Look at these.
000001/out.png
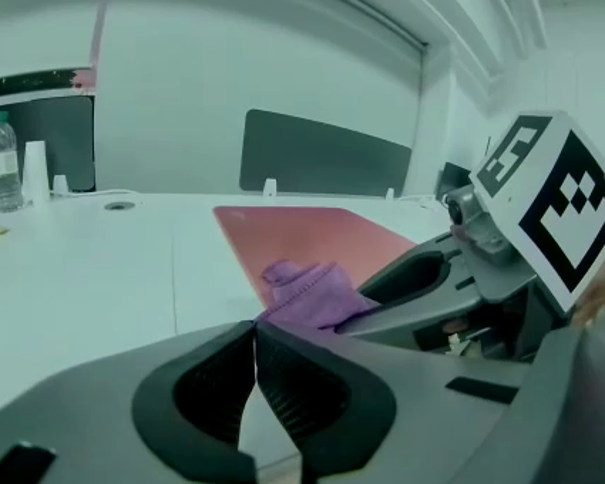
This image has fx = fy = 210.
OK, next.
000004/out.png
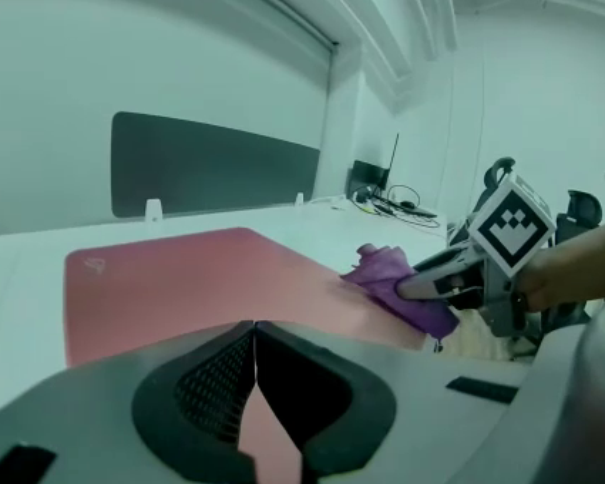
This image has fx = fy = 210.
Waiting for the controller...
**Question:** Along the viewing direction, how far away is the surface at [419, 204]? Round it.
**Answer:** 206 cm

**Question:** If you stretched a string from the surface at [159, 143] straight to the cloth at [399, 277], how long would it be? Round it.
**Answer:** 52 cm

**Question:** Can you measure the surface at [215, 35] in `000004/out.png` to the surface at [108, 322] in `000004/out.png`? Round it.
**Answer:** 98 cm

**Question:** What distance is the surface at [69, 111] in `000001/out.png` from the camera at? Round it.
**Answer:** 25 cm

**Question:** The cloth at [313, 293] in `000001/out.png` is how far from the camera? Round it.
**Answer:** 15 cm

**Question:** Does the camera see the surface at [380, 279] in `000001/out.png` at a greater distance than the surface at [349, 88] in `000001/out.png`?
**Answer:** no

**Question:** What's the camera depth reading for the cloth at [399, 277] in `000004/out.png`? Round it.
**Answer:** 29 cm

